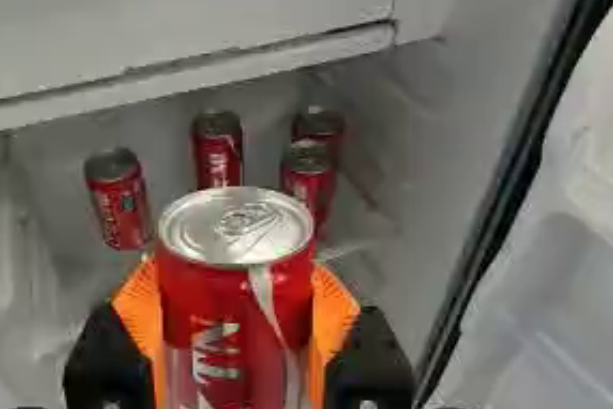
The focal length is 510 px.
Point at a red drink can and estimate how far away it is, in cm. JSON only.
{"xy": [316, 123], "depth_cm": 55.4}
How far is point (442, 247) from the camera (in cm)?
49.5
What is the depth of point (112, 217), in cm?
52.5
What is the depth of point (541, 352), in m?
0.373
